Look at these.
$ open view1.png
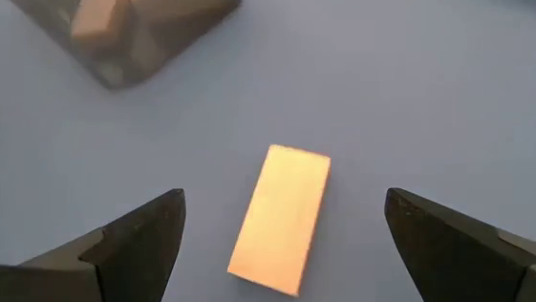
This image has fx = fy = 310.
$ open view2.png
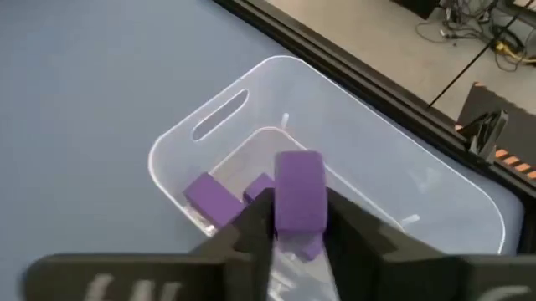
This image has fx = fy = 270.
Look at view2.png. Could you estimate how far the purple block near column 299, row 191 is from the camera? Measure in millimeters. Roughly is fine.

82 millimetres

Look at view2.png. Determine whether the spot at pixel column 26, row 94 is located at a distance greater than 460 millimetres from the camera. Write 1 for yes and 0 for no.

0

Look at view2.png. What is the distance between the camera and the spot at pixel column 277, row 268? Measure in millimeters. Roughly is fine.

208 millimetres

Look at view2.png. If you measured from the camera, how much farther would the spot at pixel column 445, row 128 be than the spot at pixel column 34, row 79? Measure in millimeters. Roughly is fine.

41 millimetres

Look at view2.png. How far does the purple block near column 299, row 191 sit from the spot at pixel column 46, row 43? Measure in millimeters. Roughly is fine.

331 millimetres

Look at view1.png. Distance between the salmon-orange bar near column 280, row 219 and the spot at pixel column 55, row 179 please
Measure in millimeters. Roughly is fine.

134 millimetres

